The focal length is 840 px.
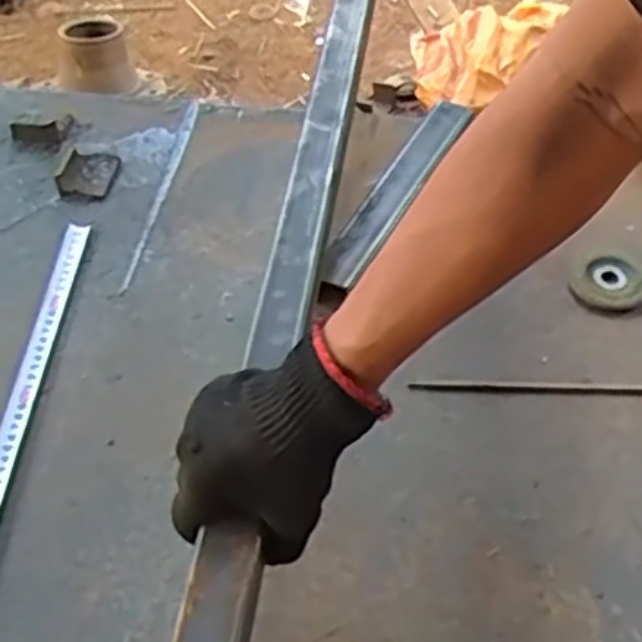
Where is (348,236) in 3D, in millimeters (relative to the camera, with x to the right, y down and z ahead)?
(23, -73, 740)

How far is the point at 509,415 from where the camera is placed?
672 mm

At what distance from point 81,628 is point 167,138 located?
19.88 inches

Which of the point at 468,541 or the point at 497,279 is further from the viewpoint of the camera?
the point at 468,541

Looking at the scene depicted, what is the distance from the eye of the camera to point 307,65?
7.272 feet

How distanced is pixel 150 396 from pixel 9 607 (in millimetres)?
191

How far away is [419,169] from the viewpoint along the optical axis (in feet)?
2.591

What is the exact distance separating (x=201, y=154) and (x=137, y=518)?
0.403 meters

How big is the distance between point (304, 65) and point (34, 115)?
1438 millimetres

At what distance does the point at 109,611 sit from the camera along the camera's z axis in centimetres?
56.3

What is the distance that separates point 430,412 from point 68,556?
29.3 cm

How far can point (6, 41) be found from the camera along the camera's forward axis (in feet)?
6.873

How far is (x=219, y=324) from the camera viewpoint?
72.6 cm

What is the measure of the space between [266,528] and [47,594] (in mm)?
177

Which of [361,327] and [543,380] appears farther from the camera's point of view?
[543,380]

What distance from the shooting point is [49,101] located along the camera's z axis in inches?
34.69

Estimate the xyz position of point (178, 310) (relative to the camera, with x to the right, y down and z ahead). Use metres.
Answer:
(-0.126, -0.010, 0.736)

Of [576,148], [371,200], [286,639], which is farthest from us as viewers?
[371,200]

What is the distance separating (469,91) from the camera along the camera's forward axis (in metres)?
1.858

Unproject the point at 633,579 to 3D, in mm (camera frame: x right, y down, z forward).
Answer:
(213, 177, 584)

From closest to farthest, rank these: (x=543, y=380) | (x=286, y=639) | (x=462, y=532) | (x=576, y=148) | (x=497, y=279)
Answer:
(x=576, y=148) → (x=497, y=279) → (x=286, y=639) → (x=462, y=532) → (x=543, y=380)
